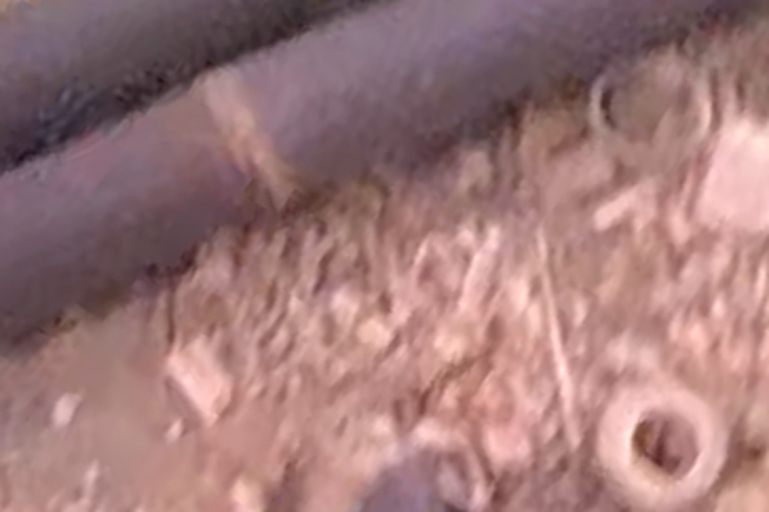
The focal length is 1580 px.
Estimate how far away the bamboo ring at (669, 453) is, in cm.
73.9
